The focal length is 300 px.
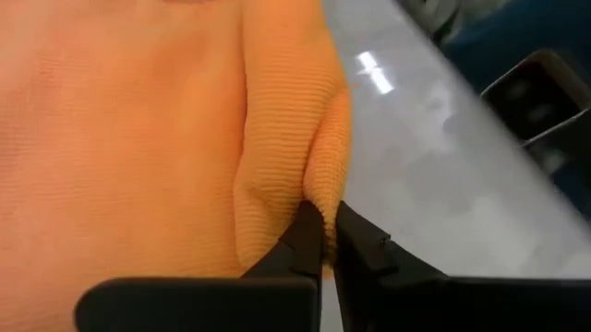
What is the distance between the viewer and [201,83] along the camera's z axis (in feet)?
0.490

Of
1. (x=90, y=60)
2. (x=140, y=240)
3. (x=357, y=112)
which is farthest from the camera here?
(x=357, y=112)

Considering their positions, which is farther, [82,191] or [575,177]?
[575,177]

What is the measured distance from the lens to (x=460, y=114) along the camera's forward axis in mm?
197

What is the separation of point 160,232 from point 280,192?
0.050 metres

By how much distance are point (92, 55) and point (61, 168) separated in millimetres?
59

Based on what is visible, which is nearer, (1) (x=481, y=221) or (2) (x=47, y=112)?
(2) (x=47, y=112)

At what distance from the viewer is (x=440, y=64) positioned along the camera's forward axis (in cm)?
21.6

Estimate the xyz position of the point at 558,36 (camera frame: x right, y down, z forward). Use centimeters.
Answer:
(15.1, -7.7, 17.2)

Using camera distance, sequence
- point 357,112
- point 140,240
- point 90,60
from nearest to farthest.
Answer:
point 140,240 < point 90,60 < point 357,112

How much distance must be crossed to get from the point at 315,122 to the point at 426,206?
8.2 cm

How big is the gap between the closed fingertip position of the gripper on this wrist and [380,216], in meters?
0.049

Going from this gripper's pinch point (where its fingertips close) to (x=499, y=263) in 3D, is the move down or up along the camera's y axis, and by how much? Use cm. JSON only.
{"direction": "down", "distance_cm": 3.0}

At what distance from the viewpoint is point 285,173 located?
11.1 cm

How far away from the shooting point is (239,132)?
0.467ft

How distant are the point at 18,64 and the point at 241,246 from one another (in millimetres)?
127

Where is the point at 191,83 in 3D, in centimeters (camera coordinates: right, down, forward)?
(-5.3, -4.3, 14.8)

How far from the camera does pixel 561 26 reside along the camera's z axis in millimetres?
171

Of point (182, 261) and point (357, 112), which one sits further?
point (357, 112)

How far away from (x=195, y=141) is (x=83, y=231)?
0.055 metres

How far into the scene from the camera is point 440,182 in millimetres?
167

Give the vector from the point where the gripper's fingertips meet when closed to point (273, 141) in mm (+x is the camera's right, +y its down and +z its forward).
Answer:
(-19, -29, 3)

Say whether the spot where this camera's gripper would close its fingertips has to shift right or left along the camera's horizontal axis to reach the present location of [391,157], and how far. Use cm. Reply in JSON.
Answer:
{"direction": "right", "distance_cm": 4.1}

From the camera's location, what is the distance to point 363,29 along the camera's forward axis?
21.0 cm

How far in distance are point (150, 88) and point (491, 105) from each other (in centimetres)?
20.9

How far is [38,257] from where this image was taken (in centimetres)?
10.2

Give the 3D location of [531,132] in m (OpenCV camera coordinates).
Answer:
(0.148, -0.023, 0.188)
